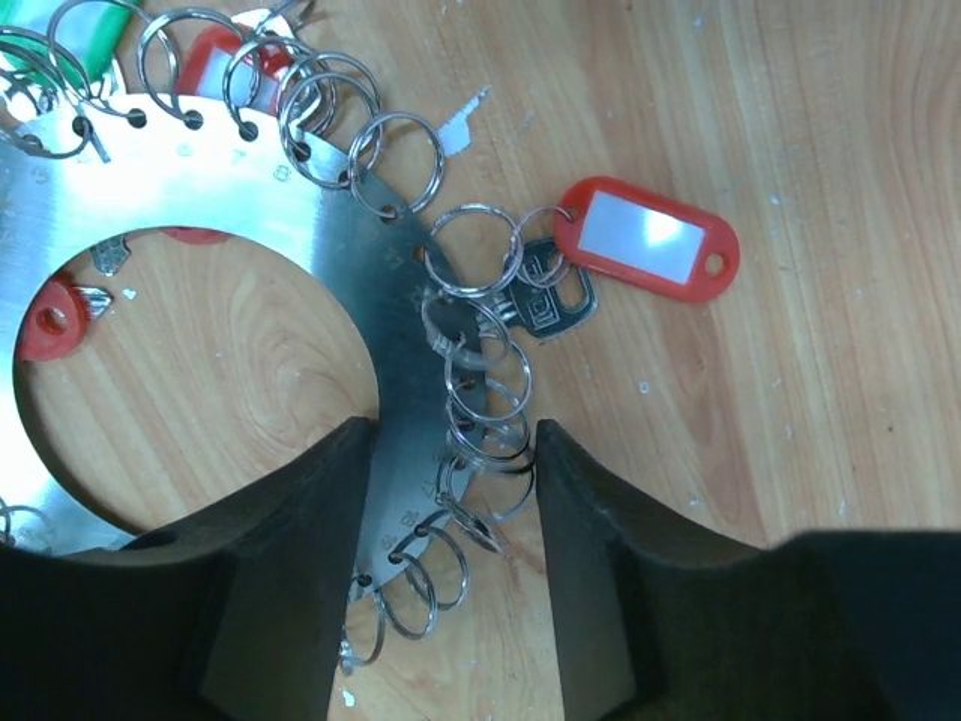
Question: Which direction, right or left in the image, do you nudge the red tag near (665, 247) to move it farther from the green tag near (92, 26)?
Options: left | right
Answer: right

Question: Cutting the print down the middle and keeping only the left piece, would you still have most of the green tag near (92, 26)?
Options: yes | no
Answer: yes

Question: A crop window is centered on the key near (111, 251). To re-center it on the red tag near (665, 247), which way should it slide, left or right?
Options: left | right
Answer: right

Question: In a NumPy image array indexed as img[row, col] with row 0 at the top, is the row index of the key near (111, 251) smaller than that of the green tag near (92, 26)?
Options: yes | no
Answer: no

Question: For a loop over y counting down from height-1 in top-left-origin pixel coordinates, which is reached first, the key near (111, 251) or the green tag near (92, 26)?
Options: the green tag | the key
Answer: the key

